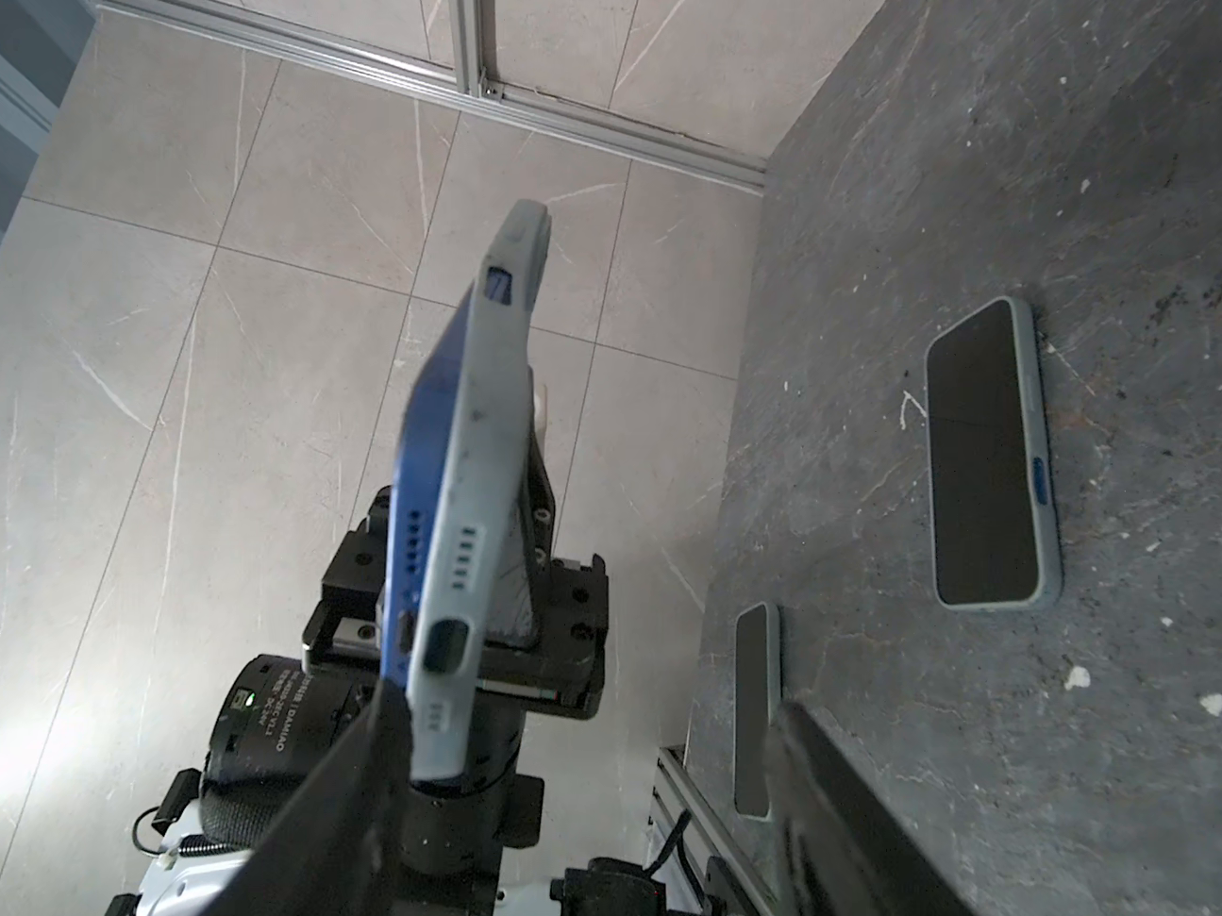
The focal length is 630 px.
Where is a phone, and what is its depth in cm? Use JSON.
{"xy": [994, 535], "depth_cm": 31.2}
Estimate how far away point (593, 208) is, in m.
0.892
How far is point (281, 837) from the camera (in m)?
0.066
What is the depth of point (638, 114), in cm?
87.8
